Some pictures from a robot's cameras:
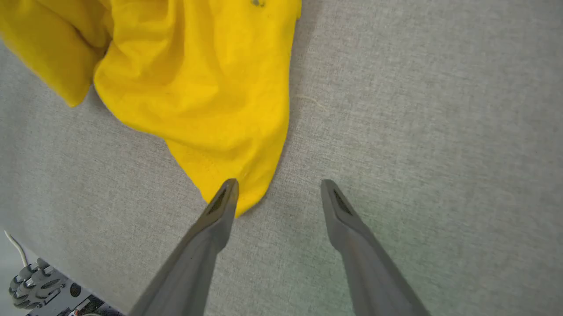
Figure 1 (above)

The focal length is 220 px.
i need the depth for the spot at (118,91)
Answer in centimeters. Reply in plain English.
Looking through the camera, the spot at (118,91) is about 13.6 cm away.

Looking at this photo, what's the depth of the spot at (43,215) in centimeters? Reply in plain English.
Looking through the camera, the spot at (43,215) is about 17.5 cm away.

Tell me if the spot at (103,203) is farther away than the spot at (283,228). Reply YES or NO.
YES

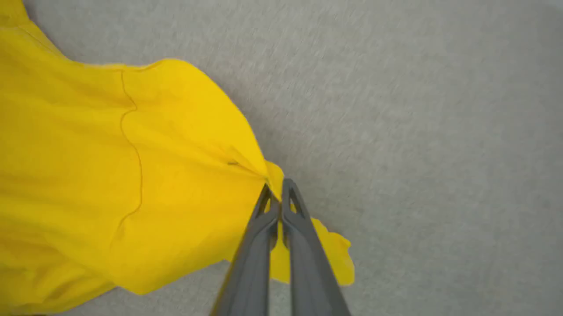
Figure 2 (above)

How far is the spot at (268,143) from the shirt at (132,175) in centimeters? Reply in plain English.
The estimated distance from the shirt at (132,175) to the spot at (268,143) is 9.9 cm.

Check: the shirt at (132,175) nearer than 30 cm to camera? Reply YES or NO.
YES

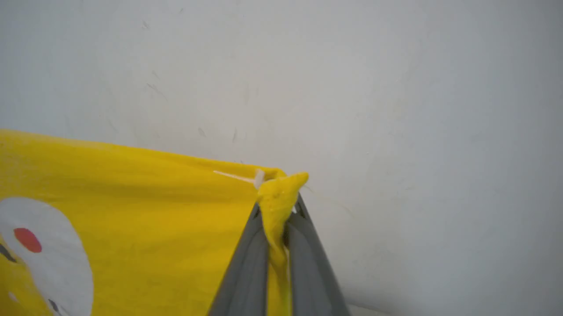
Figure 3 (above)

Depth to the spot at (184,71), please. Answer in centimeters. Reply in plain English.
The distance between the lens and the spot at (184,71) is 33.7 cm.

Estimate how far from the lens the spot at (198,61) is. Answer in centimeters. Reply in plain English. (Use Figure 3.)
The camera sees the spot at (198,61) at a depth of 32.6 cm.

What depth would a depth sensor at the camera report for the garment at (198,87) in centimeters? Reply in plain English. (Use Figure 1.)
Relative to the camera, the garment at (198,87) sits at a depth of 13.9 cm.

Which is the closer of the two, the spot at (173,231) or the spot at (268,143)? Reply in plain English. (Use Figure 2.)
Between the spot at (173,231) and the spot at (268,143), the one that comes first in depth is the spot at (173,231).

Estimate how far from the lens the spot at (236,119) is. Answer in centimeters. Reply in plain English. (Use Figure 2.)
The camera's distance to the spot at (236,119) comes out to 13.1 cm.

